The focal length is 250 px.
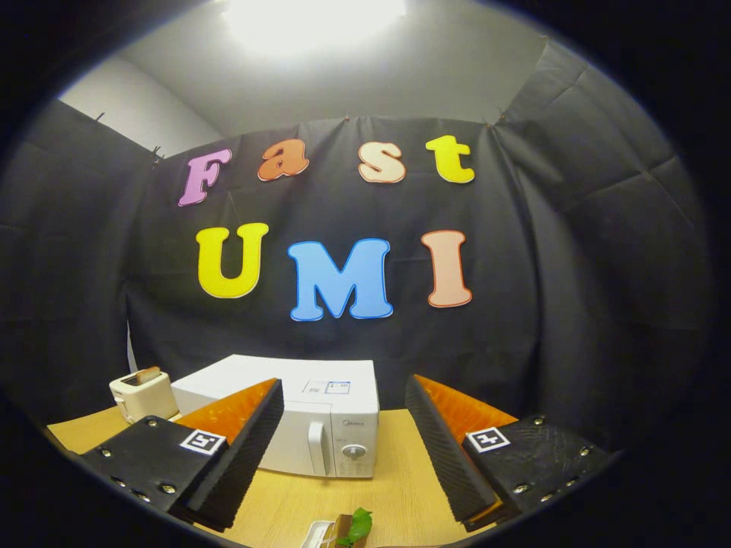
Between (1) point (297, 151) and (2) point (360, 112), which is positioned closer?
(1) point (297, 151)

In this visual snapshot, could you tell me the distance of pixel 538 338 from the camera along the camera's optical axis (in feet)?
2.117

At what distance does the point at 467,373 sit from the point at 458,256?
0.455 m

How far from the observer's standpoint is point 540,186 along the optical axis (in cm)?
66.8

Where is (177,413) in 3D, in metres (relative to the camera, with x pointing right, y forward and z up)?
(-0.609, 0.508, -0.523)

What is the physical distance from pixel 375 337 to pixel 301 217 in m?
0.524

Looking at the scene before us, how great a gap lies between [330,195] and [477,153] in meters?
0.650

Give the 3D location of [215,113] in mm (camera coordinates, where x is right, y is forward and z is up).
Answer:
(-1364, 1537, 1778)

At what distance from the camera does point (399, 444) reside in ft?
1.590

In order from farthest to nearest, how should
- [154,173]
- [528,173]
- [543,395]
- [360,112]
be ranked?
1. [360,112]
2. [154,173]
3. [528,173]
4. [543,395]

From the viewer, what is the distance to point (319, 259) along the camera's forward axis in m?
0.798

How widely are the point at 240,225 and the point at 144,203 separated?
2.180ft

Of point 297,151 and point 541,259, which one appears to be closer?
point 541,259

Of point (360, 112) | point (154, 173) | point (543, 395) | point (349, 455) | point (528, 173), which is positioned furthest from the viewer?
point (360, 112)

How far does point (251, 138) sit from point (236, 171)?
8.72 inches

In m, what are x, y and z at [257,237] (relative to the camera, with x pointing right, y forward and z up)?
(-0.378, 0.817, 0.150)

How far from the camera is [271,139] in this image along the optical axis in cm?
89.2

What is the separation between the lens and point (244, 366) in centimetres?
52.3

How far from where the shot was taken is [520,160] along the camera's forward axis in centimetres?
73.6

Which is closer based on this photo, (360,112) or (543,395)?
(543,395)

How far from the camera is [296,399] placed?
0.367 metres

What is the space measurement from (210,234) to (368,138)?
766 mm

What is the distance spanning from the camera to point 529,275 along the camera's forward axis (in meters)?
0.702
